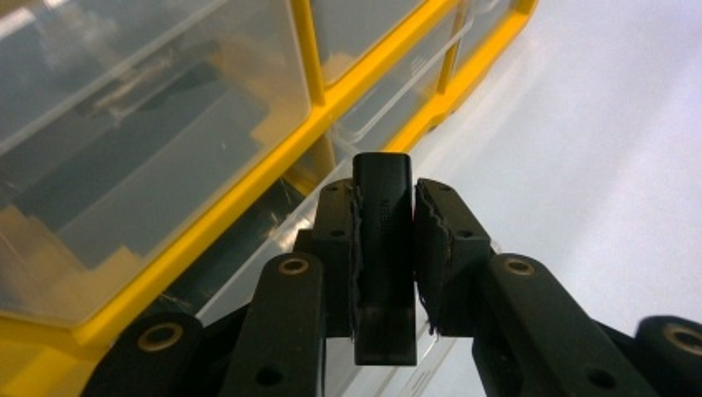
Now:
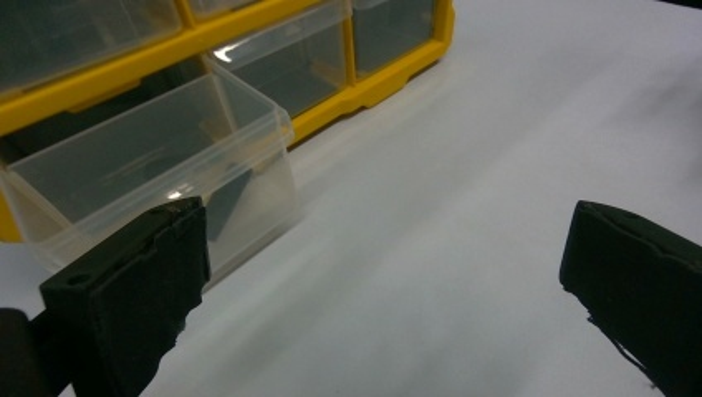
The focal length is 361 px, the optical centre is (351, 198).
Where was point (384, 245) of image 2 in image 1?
hidden
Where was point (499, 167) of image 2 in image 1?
[620, 190]
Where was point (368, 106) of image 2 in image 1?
[452, 111]
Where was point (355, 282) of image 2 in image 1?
hidden
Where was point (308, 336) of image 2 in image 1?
out of view
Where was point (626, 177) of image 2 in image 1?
out of view
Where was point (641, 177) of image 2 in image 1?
out of view
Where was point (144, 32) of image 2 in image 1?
[273, 131]
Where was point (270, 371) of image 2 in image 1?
out of view
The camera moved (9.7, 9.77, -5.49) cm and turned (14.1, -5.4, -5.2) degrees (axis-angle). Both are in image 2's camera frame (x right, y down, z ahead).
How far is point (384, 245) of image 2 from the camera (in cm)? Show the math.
Match in image 1: hidden, so can't triangulate
Depth by eye: about 24.2 cm
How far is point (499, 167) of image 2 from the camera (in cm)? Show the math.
Match in image 1: (620, 190)
Lens distortion: small
Corrected for the turn = (620, 190) rotated by (-14.1, 5.4, 5.2) degrees = (684, 313)
Parallax in x = 684 - 499 = 185 px
Pixels from centre = 684 - 351 = 333 px
Depth = (focal length * move right - pixels from centre * move ahead) / parallax = (361 * 9.7 - 333 * (-5.49)) / 185 = (3501.7 - (-1828.17)) / 185 = 5329.87 / 185 = 28.8 cm
